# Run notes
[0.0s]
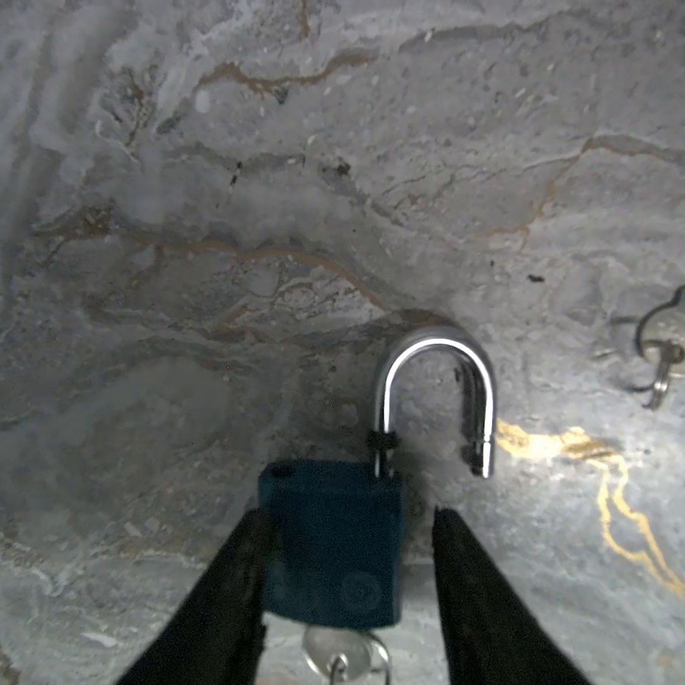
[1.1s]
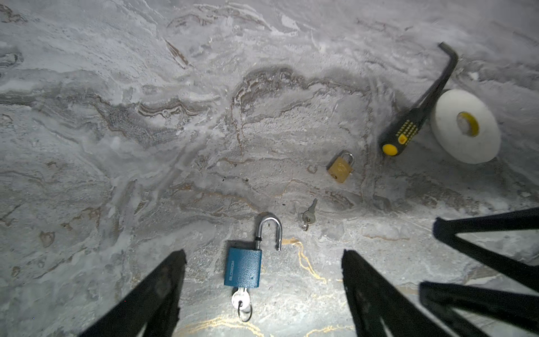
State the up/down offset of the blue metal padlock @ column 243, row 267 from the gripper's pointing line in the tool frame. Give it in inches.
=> 3.9 inches down
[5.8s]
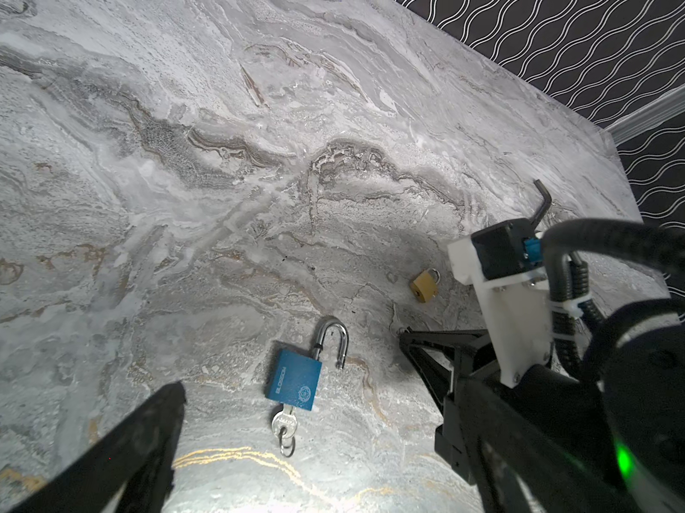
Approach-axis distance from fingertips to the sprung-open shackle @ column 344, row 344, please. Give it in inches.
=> about 5.1 inches
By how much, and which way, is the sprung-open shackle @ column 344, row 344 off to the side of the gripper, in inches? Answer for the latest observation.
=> 0.8 inches right
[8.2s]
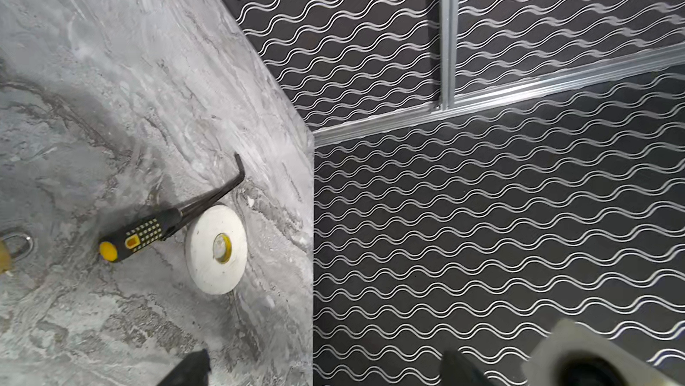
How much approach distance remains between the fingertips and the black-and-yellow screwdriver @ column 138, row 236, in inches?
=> about 7.1 inches
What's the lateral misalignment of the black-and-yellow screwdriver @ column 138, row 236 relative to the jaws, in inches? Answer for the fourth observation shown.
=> 7.2 inches left
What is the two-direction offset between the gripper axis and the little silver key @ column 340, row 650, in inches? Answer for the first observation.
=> 0.1 inches left, then 1.7 inches down
